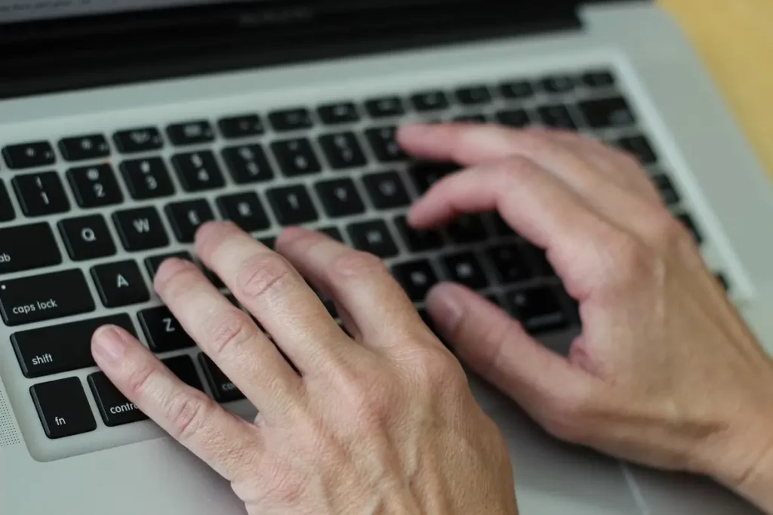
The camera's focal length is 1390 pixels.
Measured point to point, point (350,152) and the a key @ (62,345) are 0.139 meters apart.
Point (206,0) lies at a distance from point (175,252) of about 0.111 meters.
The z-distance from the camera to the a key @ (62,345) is 0.446 meters.
